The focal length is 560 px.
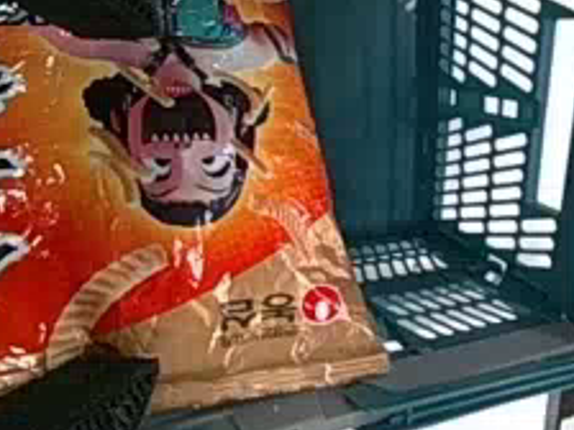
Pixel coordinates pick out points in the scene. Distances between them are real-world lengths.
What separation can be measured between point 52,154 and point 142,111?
0.101 ft

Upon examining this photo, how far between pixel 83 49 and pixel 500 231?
0.214 meters

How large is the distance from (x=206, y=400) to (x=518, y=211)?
0.177 m

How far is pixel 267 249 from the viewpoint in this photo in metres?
0.197

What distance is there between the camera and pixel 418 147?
0.342 meters

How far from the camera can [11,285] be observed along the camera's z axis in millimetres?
175

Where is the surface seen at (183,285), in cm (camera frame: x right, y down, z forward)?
(-3.3, 2.3, 18.8)

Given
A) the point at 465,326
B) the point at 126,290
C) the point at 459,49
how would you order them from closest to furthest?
1. the point at 126,290
2. the point at 465,326
3. the point at 459,49

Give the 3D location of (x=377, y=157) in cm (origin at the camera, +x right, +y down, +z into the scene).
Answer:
(5.6, -3.6, 33.7)

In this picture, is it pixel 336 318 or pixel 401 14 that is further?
pixel 401 14

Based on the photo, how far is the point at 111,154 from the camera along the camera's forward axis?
0.189 metres

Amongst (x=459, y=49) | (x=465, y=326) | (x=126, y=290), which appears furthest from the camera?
(x=459, y=49)

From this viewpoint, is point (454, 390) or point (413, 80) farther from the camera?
point (413, 80)

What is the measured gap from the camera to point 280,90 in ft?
0.721

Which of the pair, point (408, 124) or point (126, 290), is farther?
point (408, 124)

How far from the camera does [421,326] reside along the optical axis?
9.57 inches

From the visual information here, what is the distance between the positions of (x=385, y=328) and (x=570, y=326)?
8.3cm

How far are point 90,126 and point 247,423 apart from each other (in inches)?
4.34

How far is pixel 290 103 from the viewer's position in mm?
221

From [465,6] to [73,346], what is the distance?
25.0 centimetres

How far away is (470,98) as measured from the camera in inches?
11.80

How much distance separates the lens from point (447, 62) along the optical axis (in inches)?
12.33

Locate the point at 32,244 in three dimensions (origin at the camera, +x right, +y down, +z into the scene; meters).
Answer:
(-0.075, 0.009, 0.179)
